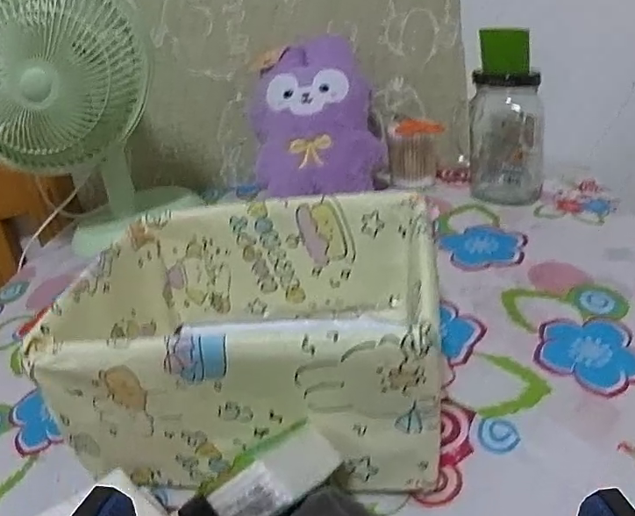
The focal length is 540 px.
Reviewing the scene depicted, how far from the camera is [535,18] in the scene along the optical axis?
1.920 feet

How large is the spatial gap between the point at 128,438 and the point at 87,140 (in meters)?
0.362

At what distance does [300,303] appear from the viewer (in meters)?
0.362

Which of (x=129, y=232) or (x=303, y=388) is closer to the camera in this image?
(x=303, y=388)

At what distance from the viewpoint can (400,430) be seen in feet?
0.715

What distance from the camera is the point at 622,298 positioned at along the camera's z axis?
0.365 metres

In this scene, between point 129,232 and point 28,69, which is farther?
point 28,69

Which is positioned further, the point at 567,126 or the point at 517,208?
the point at 567,126

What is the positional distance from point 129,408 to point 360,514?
0.116 m

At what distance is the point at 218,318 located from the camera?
0.378 metres

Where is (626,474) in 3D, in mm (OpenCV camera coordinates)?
(156, 105, 224)

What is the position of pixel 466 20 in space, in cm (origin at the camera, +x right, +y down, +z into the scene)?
(17.4, -29.6, 60.1)

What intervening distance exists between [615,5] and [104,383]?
68.8cm

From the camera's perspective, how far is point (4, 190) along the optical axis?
72.2 centimetres

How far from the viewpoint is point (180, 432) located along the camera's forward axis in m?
0.234

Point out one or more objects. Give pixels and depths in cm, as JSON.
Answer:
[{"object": "flowered tablecloth", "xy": [606, 467], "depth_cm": 23.0}, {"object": "yellow fabric box", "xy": [264, 353], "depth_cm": 20.6}]

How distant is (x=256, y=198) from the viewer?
66.5cm

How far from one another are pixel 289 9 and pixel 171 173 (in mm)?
274
